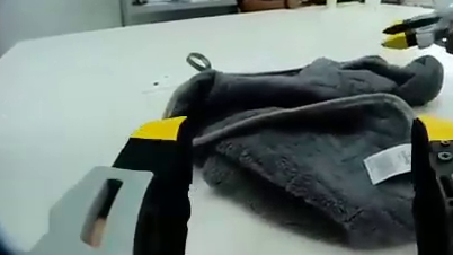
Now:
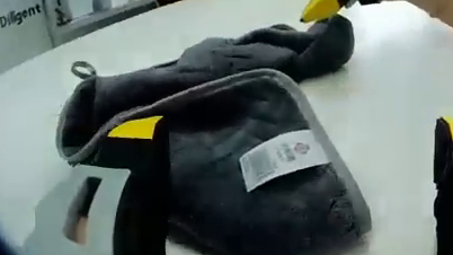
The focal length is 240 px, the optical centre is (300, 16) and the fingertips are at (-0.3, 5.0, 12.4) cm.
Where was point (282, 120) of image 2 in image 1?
[397, 134]
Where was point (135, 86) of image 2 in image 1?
[266, 88]
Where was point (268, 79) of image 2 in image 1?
[389, 102]
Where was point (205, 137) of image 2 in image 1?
[333, 140]
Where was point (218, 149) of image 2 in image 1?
[345, 151]
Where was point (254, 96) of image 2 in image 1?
[375, 114]
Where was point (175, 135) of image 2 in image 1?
[312, 136]
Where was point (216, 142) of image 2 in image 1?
[343, 146]
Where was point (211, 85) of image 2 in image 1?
[345, 100]
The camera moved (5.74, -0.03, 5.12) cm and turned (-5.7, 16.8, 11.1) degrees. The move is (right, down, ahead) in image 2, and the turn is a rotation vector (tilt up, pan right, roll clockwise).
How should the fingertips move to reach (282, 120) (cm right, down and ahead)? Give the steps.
Match in image 1: (397, 134)
Lens distortion: too large to triangulate
Depth by eye ≈ 15.4 cm
Right of the camera ≈ -1.2 cm
Down from the camera ≈ 7.1 cm
From the fingertips = (right, down, depth) - fingertips = (-1.2, 7.1, 15.4) - (-0.3, 5.0, 12.4) = (-0.9, 2.1, 3.0) cm
Between the fingers? no
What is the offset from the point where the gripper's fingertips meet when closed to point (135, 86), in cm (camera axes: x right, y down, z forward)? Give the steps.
Match in image 1: (266, 88)
Lens distortion: too large to triangulate
Depth by eye ≈ 16.4 cm
Right of the camera ≈ -14.2 cm
Down from the camera ≈ 6.0 cm
From the fingertips = (right, down, depth) - fingertips = (-14.2, 6.0, 16.4) - (-0.3, 5.0, 12.4) = (-13.9, 1.0, 4.0) cm
Between the fingers? no
